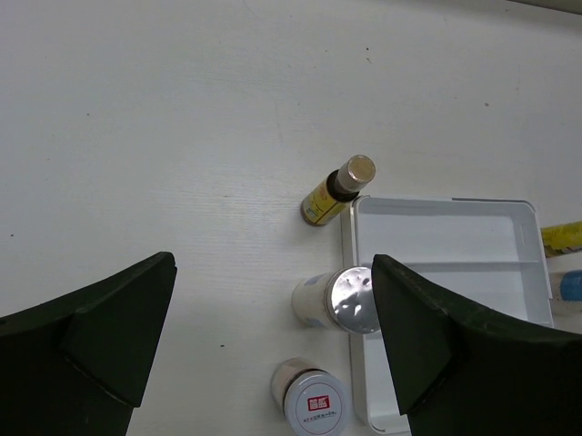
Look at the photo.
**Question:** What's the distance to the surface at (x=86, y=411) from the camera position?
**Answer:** About 8.7 cm.

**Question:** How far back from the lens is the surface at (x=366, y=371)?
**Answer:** About 39.4 cm.

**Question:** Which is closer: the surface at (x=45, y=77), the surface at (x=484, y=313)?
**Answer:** The surface at (x=484, y=313).

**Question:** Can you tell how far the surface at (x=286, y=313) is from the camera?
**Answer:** About 43.3 cm.

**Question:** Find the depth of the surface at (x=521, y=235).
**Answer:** About 50.3 cm.

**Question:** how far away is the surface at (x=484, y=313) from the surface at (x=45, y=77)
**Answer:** About 53.6 cm.

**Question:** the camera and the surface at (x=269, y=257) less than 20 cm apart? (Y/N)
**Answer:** N.

